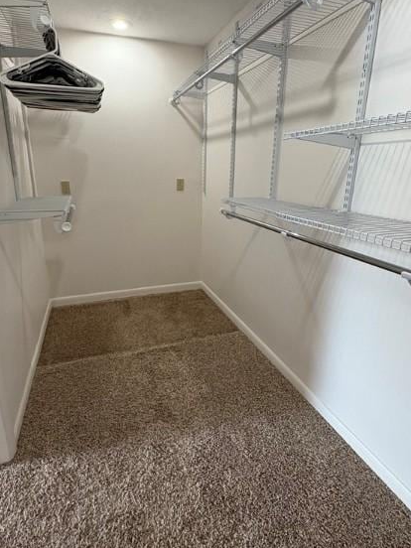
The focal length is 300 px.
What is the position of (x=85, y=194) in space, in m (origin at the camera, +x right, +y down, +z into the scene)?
(-1.06, -0.71, 2.55)

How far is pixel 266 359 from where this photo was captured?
2.15 m

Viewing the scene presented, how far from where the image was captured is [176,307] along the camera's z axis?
2.84m

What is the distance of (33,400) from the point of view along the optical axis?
67.6 inches

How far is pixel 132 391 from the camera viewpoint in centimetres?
182

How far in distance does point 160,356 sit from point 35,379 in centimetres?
79

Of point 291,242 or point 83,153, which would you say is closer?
point 291,242

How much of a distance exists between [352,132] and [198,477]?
1530 mm

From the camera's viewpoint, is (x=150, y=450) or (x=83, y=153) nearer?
(x=150, y=450)

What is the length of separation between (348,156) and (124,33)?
2073mm

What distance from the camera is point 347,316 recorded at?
4.86 ft

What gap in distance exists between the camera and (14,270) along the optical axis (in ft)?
5.42

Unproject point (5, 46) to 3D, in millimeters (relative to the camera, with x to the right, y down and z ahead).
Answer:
(-1082, -1233, 1476)

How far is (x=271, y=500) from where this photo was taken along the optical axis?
51.5 inches

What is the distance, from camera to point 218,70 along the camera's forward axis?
84.8 inches

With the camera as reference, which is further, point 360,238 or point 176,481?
point 176,481

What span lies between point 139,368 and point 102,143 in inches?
72.6

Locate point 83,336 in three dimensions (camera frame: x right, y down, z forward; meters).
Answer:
(-0.95, 0.47, 2.34)

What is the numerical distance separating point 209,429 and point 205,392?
25 centimetres

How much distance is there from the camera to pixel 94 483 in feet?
4.35

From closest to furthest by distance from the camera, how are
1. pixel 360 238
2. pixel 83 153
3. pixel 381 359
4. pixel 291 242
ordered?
pixel 360 238
pixel 381 359
pixel 291 242
pixel 83 153

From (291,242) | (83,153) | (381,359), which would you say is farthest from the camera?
(83,153)

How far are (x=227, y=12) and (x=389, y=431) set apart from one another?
8.38 feet
